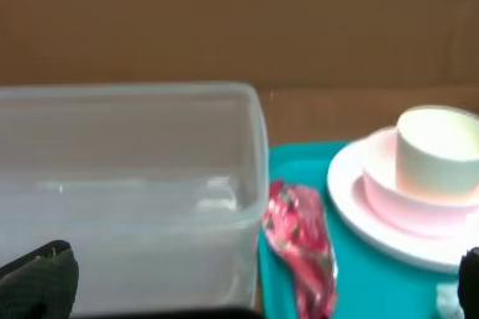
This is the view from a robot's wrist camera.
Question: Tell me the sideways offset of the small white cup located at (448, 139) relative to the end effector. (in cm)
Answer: Right 14.1cm.

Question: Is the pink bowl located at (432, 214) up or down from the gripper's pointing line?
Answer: Down.

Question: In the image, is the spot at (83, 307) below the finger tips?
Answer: Yes.

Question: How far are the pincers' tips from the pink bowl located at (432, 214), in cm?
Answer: 25.2cm.

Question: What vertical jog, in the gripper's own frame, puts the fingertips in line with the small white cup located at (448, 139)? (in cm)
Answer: Down 7.9cm.

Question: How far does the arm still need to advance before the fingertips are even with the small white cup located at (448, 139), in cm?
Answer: 20.6cm.

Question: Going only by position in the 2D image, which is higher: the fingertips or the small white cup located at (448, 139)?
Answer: The small white cup located at (448, 139).

